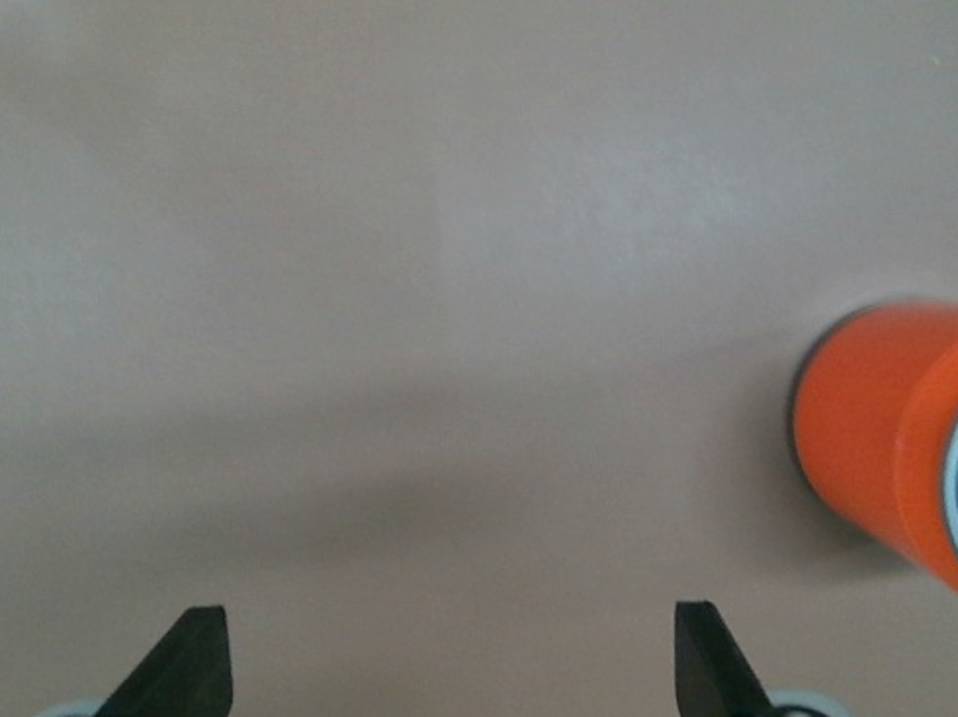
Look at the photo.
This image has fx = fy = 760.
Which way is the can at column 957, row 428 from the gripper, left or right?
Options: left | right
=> right
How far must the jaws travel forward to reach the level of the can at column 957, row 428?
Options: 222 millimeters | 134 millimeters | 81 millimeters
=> 222 millimeters
